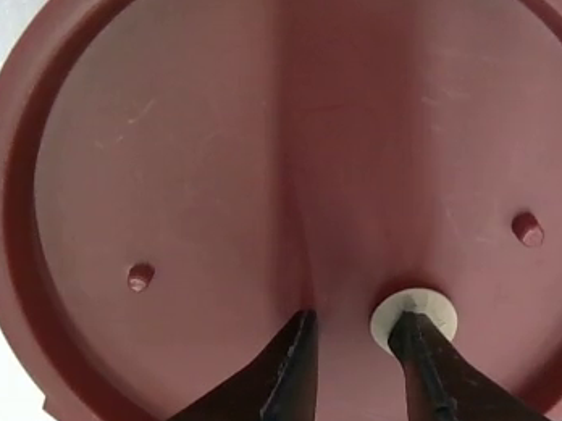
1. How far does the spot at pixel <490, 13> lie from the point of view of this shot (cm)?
About 11.7 centimeters.
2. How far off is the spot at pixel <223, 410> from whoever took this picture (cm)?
8.8 centimeters from the camera.
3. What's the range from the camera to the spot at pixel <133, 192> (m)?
Approximately 0.133 meters.
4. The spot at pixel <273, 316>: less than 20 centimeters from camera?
yes
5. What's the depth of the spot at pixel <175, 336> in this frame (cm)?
Estimated at 14.6 centimeters.
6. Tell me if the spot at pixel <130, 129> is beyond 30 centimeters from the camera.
no
